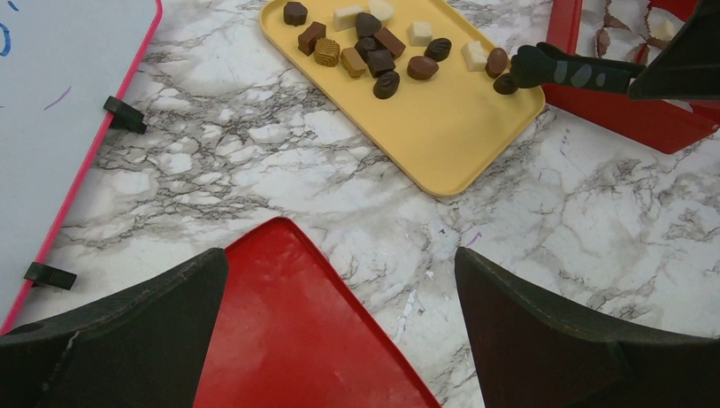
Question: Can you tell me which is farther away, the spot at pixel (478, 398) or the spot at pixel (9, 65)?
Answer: the spot at pixel (478, 398)

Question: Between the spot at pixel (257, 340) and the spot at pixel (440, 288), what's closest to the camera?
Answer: the spot at pixel (257, 340)

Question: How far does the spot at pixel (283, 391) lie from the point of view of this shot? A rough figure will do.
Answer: 0.31 meters

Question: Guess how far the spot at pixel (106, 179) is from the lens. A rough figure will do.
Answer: 0.35 meters

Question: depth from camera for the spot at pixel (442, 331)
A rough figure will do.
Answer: 0.35 meters

